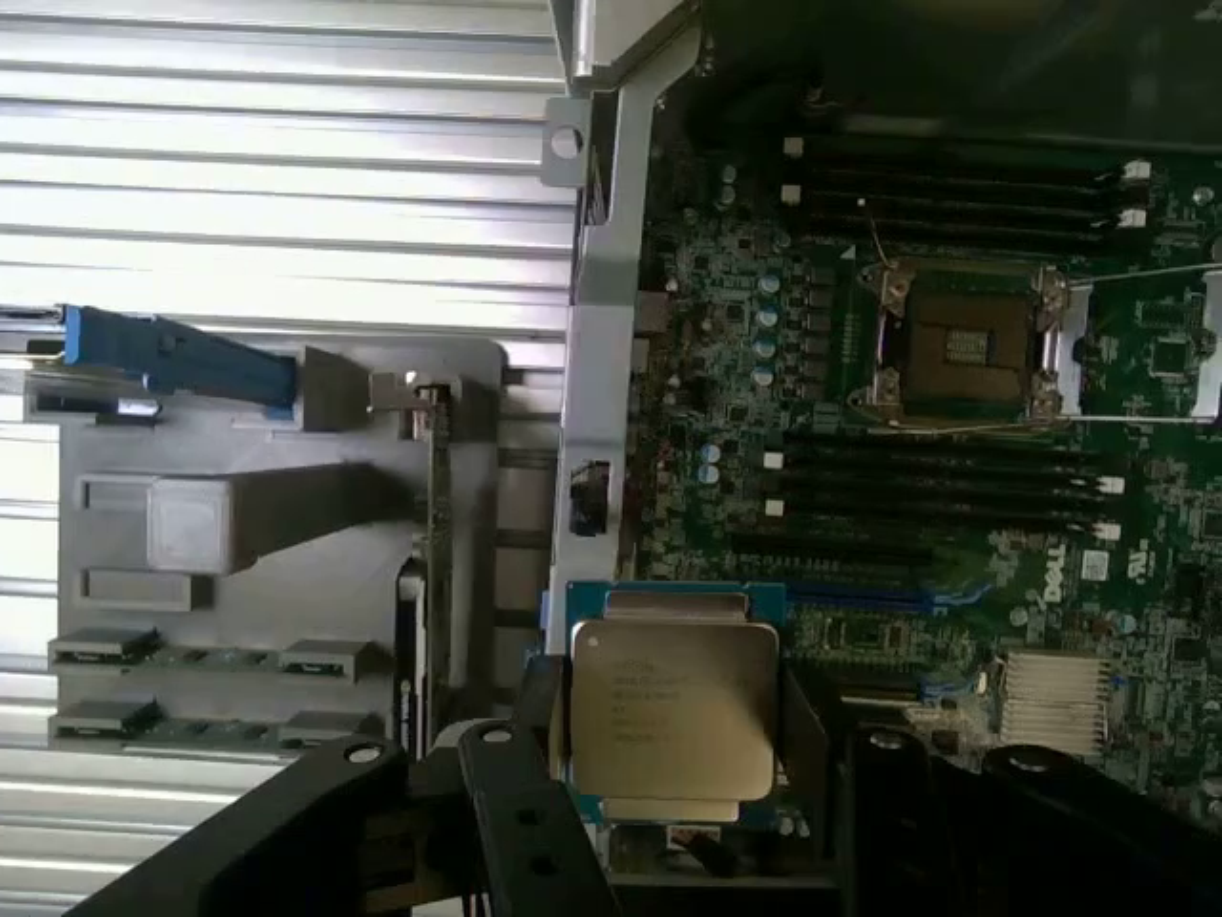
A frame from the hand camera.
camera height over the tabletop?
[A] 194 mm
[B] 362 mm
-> [B]
